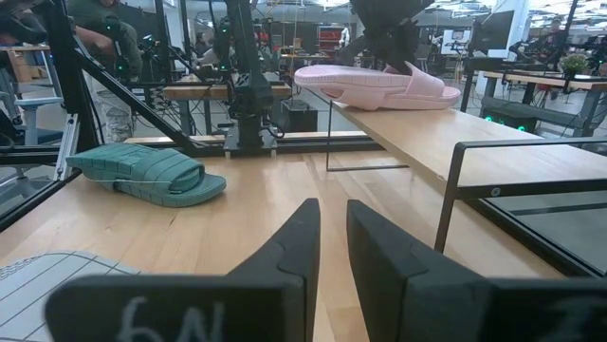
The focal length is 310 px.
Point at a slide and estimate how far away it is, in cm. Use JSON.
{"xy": [379, 85], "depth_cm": 49.0}
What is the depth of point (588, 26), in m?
2.631
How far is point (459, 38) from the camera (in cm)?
345.1
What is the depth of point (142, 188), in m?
0.507
